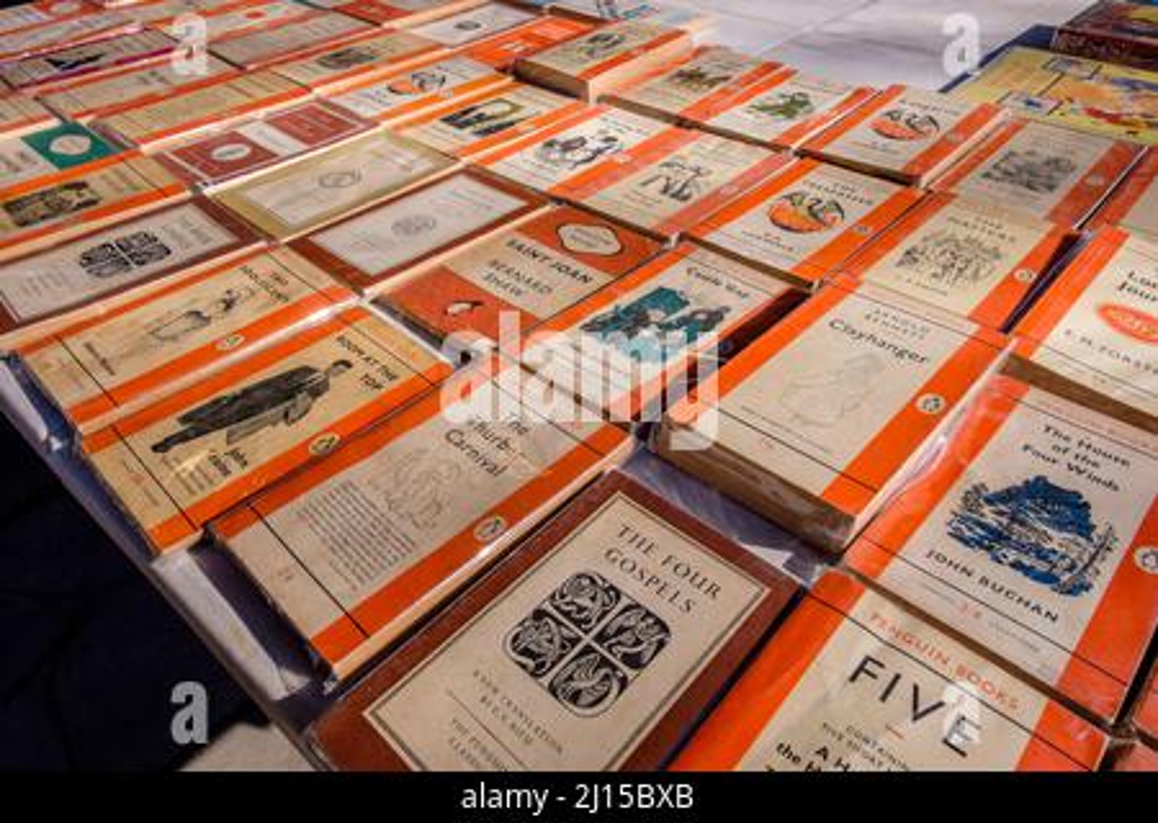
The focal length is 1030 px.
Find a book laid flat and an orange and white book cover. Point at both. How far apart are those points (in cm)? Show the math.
Book laid flat: pixel (569, 649), depth ≈ 35.5 cm
Orange and white book cover: pixel (881, 700), depth ≈ 33.8 cm
Gap in the image plane ≈ 10.4 cm
Depth gap = 35.5 - 33.8 = 1.7 cm
Straight-line distance = √(gap in the image plane² + depth gap²) = √(10.4² + 1.7²) = 10.5 cm
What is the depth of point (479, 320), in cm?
48.7
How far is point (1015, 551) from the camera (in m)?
0.374
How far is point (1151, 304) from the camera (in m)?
0.467
